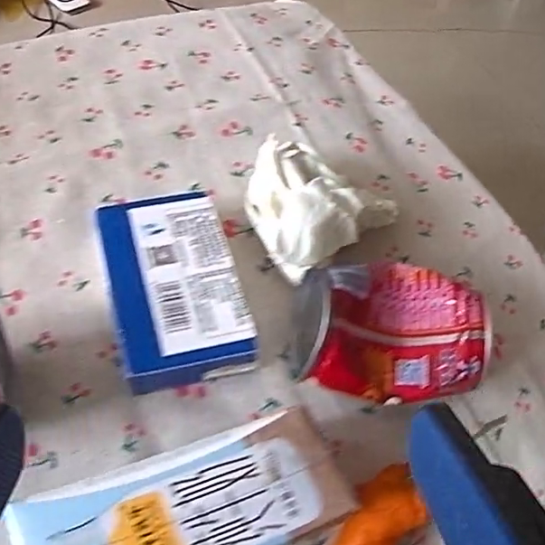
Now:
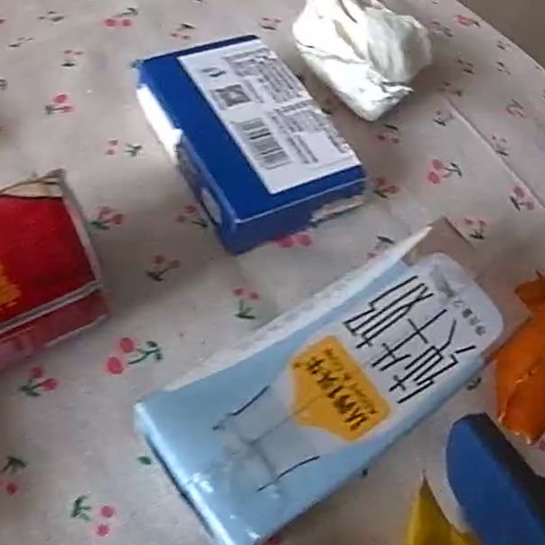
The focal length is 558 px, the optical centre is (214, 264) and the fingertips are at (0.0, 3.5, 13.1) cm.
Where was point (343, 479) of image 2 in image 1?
out of view
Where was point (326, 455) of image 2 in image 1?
out of view
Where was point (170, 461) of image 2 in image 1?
out of view
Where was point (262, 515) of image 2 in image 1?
out of view
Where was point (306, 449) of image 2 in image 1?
out of view
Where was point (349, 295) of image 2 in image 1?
[186, 461]
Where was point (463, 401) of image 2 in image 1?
out of view
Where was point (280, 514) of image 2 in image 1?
out of view
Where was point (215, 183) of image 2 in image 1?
[122, 338]
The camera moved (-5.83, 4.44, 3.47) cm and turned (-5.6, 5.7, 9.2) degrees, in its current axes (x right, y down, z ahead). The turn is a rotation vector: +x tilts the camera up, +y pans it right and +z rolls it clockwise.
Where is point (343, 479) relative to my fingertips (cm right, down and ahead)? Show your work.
Same point in image 1: out of view, so can't triangulate
Depth by eye ≈ 13.0 cm
Right of the camera ≈ 3.3 cm
Down from the camera ≈ 5.4 cm
From the fingertips = (right, down, depth) - fingertips = (3.3, 5.4, 13.0) - (0.0, 3.5, 13.1) = (3.3, 1.9, -0.1) cm
Between the fingers? no
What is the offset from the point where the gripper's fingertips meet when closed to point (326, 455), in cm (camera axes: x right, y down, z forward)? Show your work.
Same point in image 1: out of view, so can't triangulate
Depth by eye ≈ 13.2 cm
Right of the camera ≈ 2.8 cm
Down from the camera ≈ 4.8 cm
From the fingertips = (right, down, depth) - fingertips = (2.8, 4.8, 13.2) - (0.0, 3.5, 13.1) = (2.8, 1.3, 0.1) cm
Between the fingers? maybe
